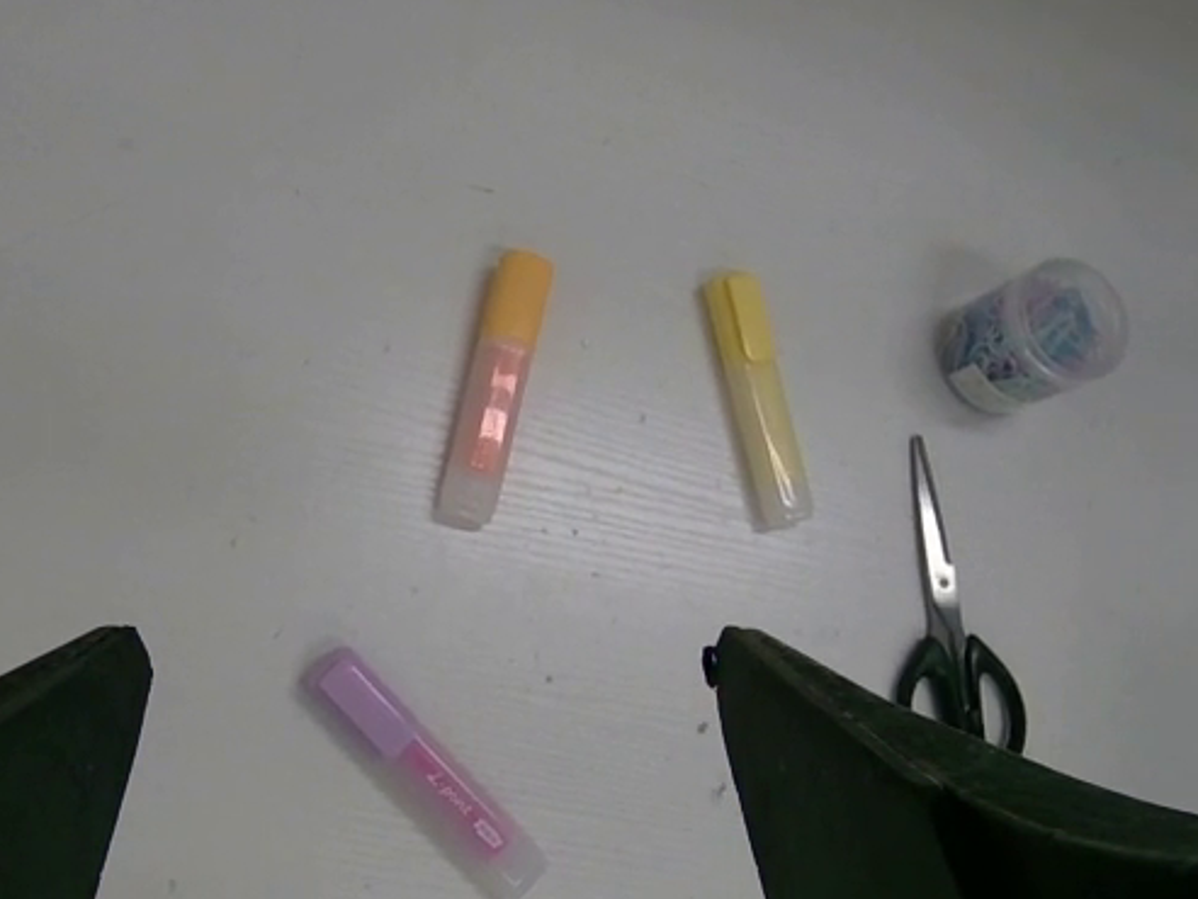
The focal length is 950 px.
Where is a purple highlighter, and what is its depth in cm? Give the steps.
Location: (428, 778)
Endpoints: (320, 658), (528, 886)
Apparent size = √((528 − 320)² + (886 − 658)²) = 309 px
Physical size ≈ 11.8 cm
Distance from the camera = focal length × physical size / apparent size = 950 × 11.8 / 309 = 36.3 cm
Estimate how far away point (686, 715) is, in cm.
40.0
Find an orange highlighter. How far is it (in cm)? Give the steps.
Location: (521, 280)
Endpoints: (461, 525), (528, 251)
Apparent size = √((528 − 461)² + (525 − 251)²) = 282 px
Physical size ≈ 11.9 cm
Distance from the camera = focal length × physical size / apparent size = 950 × 11.9 / 282 = 40.1 cm
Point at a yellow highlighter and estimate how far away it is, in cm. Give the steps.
Location: (737, 309)
Endpoints: (729, 275), (788, 525)
Apparent size = √((788 − 729)² + (525 − 275)²) = 257 px
Physical size ≈ 11.5 cm
Distance from the camera = focal length × physical size / apparent size = 950 × 11.5 / 257 = 42.5 cm
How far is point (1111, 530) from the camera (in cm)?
46.9
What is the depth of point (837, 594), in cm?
42.7
